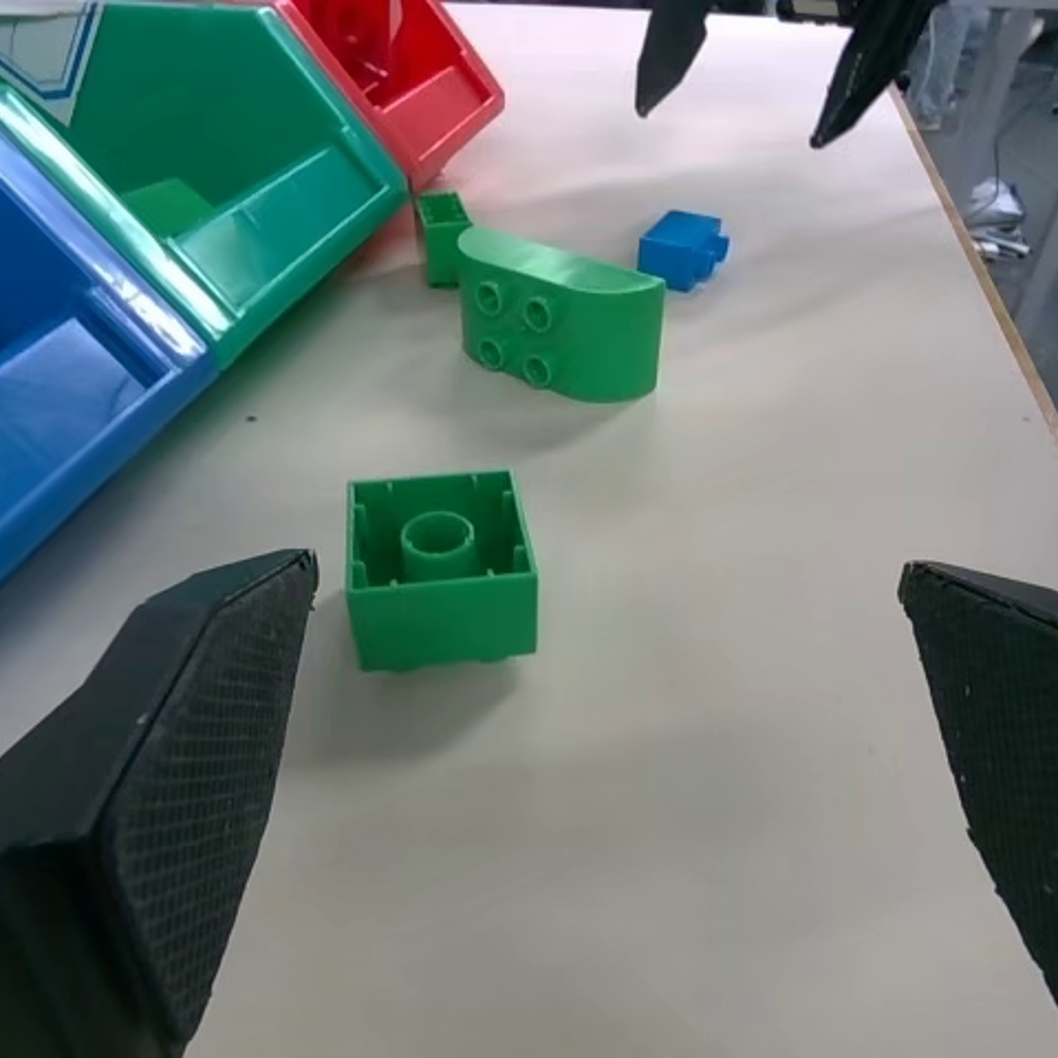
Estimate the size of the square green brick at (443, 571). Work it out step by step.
Actual span ≈ 3.1 cm
Endpoints: (347, 579), (534, 564)
Span in the image = √((534 - 347)² + (579 - 564)²) = 188 px
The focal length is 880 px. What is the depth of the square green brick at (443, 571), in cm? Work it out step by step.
Depth = focal length × actual span / span in the image = 880 × 3.1 / 188 = 14.5 cm
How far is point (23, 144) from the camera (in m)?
0.17
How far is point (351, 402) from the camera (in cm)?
23.1
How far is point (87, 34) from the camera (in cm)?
25.8
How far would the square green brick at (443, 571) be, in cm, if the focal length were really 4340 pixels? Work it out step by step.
Depth = focal length × actual span / span in the image = 4340 × 3.1 / 188 = 71.6 cm
